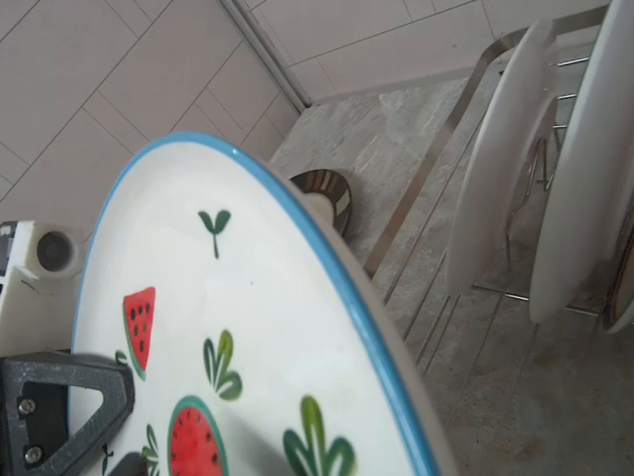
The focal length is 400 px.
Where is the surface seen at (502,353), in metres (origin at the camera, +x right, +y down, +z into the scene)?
(0.142, 0.085, 0.332)

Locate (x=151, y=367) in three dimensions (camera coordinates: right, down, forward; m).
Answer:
(-0.066, 0.048, 0.147)

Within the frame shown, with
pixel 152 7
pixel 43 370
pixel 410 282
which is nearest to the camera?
pixel 43 370

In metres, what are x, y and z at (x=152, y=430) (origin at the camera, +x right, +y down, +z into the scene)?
(-0.063, 0.069, 0.143)

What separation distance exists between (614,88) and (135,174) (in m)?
0.20

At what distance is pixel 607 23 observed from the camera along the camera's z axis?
0.591 ft

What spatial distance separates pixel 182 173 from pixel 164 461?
3.78 inches

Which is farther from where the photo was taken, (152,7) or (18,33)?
(152,7)

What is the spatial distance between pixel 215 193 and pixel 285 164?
63.5 centimetres

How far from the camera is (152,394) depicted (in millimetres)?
145

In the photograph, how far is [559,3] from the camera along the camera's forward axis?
1.623 ft

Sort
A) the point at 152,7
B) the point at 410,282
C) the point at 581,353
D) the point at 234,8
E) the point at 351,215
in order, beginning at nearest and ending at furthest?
the point at 581,353
the point at 410,282
the point at 351,215
the point at 152,7
the point at 234,8

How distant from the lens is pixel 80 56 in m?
0.60

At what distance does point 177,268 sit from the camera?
0.437 ft

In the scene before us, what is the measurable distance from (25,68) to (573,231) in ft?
2.33

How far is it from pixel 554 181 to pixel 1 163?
693 mm

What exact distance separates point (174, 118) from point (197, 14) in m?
0.18

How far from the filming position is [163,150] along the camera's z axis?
12.1 centimetres

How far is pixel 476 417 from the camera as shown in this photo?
31.4 centimetres

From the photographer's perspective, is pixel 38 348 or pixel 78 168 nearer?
pixel 38 348

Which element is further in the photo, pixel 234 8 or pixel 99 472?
pixel 234 8

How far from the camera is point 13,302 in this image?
19.6cm

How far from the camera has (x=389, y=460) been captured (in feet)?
0.22
